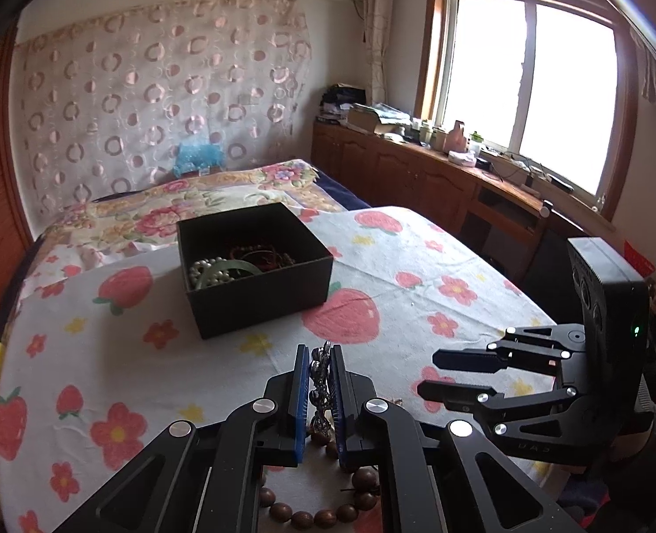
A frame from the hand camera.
### Is the spot at pixel (491, 201) more than 100 inches from where the picture was taken?
no

### How far is the spot at pixel (530, 293) away from the spot at pixel (333, 207)?
32.7 inches

### What's the straight distance from the spot at pixel (261, 231) over to the spot at pixel (491, 201)?
50.7 inches

### Which has more distance from the camera: the spot at pixel (333, 207) or the spot at pixel (417, 139)?
the spot at pixel (417, 139)

### Please report the distance between the lens and the spot at pixel (351, 491).
5.1 inches

### Given the spot at pixel (500, 251) and the spot at pixel (530, 293), return the one closer to the camera.
the spot at pixel (530, 293)

### Camera-to-spot at pixel (261, 231) range?
12.7 inches

